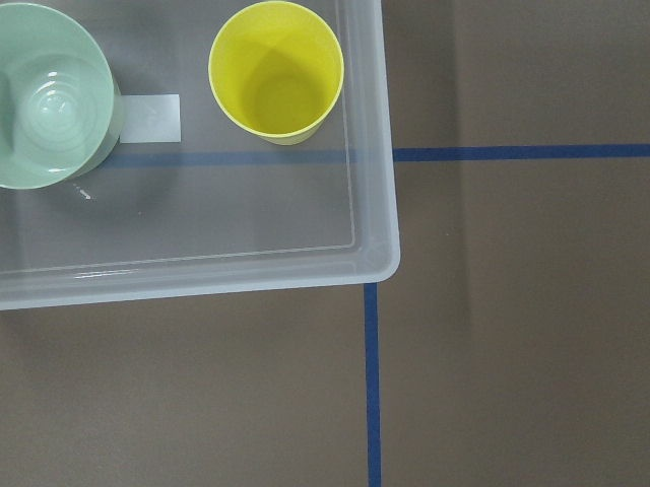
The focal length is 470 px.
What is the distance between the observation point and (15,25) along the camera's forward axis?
1.021ft

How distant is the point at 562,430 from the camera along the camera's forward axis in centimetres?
36.1

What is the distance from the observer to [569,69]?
13.88 inches

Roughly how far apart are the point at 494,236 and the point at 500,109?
96 millimetres

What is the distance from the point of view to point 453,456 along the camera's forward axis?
1.181 feet

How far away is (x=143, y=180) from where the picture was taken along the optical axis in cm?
34.9

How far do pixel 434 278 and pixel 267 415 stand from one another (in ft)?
0.53

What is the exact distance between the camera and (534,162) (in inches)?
13.96

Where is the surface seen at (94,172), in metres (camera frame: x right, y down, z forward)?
(-0.170, -0.054, 0.348)

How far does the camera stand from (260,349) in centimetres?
35.4

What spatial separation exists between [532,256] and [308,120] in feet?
0.65

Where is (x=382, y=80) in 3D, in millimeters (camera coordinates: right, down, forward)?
(31, -89, 255)

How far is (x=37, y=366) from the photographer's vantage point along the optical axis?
1.152 feet

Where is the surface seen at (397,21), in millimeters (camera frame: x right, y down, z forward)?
(53, -167, 350)

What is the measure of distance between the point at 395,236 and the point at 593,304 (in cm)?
20.0

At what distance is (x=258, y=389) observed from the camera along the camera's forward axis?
0.35 meters

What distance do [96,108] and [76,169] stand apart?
0.217 ft

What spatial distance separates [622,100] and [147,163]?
0.36 m
